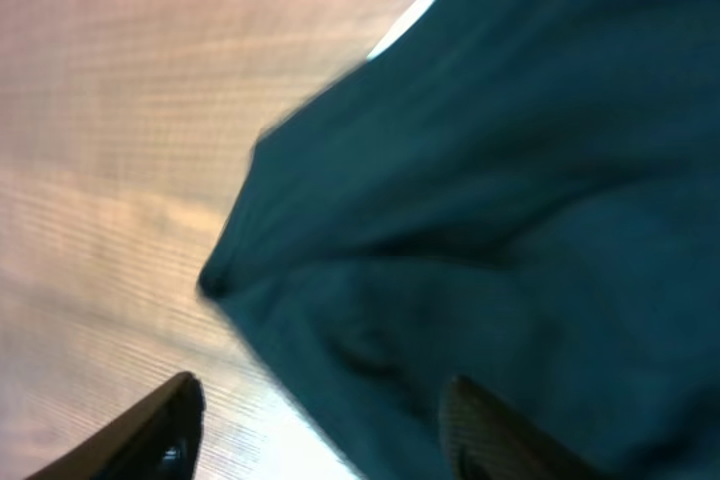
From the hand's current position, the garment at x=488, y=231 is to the right.
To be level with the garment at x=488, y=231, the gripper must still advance 0.10 m.
